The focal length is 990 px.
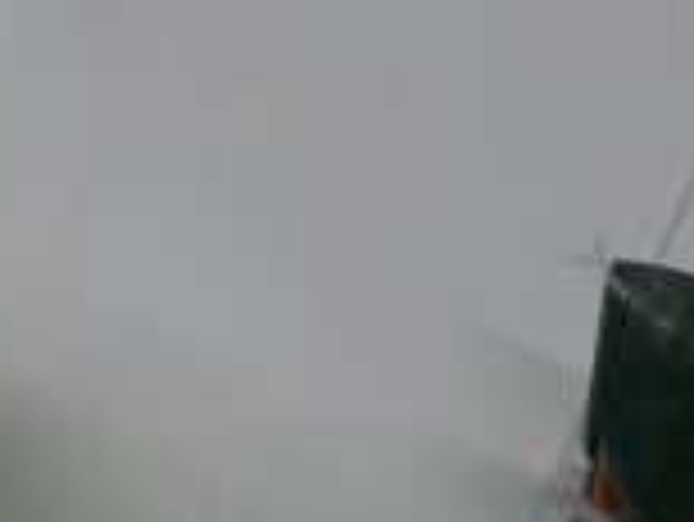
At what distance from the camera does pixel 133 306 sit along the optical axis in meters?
0.122

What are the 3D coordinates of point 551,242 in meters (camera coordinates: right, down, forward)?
(0.028, -0.003, 0.145)

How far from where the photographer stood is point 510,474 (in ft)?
0.362

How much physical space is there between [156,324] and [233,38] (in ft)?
0.253

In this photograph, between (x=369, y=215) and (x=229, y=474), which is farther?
(x=369, y=215)

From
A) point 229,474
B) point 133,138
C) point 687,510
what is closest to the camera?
point 687,510

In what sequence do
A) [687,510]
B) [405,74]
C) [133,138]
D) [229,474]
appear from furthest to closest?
[405,74] → [133,138] → [229,474] → [687,510]

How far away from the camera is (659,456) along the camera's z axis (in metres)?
0.088

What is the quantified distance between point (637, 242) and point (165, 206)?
6.6cm

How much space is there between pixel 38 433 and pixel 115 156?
5.5cm

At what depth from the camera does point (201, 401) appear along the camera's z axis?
0.112m

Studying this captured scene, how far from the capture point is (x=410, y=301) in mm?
130

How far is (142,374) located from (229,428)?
0.013 metres

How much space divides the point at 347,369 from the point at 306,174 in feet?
0.132

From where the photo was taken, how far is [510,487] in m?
0.109

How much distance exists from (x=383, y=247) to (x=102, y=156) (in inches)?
1.76

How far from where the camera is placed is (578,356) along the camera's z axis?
0.127m

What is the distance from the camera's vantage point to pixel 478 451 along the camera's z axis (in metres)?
0.113

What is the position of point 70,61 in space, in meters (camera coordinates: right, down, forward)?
(-0.048, -0.035, 0.167)

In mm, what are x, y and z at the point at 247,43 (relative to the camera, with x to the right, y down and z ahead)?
(-19, -40, 179)

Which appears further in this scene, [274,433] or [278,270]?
[278,270]

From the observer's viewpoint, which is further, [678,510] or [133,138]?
[133,138]

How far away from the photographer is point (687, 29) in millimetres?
202
